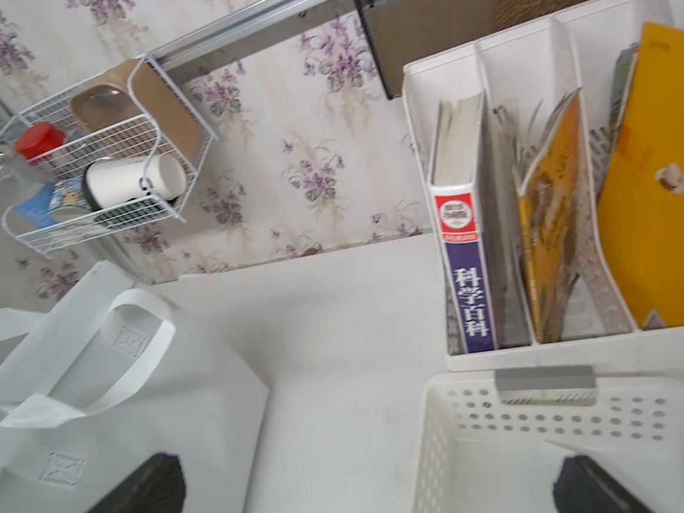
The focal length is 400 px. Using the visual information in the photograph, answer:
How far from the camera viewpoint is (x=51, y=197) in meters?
0.63

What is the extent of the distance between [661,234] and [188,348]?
47.4 cm

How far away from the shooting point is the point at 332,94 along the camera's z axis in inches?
25.11

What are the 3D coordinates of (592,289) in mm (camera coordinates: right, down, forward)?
(291, 36, 444)

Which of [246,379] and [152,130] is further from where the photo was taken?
[152,130]

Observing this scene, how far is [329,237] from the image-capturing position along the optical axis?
78.9 centimetres

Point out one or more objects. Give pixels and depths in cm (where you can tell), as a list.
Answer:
- bag (86, 418)
- low white perforated tray (424, 482): 32.5 cm

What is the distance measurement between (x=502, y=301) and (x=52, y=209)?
2.145 ft

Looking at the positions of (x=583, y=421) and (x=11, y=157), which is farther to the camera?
(x=11, y=157)

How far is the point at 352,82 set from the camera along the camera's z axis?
0.62m

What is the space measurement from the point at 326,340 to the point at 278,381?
0.278ft

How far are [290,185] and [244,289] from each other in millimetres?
205

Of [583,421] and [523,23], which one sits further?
[523,23]

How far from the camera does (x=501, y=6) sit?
1.436 ft

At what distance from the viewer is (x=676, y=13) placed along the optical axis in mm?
368

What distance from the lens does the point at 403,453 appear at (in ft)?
1.36

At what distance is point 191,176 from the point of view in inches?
25.30

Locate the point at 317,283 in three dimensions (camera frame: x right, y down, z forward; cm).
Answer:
(-4.1, 4.4, 69.2)
